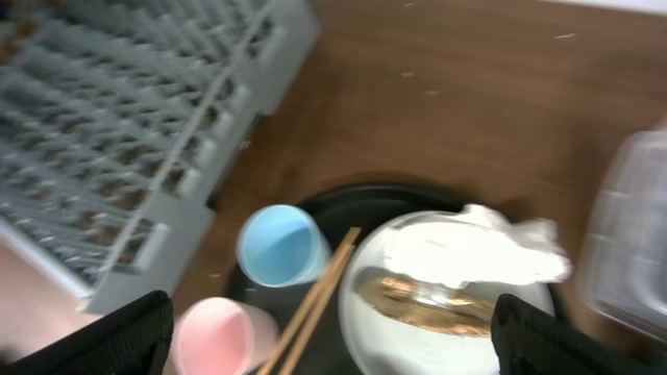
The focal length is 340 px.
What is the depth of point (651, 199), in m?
0.311
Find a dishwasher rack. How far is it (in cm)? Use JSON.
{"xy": [142, 81], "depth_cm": 54.4}
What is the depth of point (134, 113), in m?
0.533
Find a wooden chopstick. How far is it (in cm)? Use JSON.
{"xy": [320, 292], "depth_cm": 36.9}
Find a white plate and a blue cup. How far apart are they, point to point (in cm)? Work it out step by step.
White plate: pixel (394, 348), depth ~ 33.1 cm
Blue cup: pixel (283, 253), depth ~ 35.9 cm
Offset in the image plane ~ 14.3 cm
Depth offset = 35.9 - 33.1 = 2.8 cm
Distance = sqrt(offset in the image plane**2 + depth offset**2) = sqrt(14.3**2 + 2.8**2) = 14.6 cm
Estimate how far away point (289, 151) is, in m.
0.447
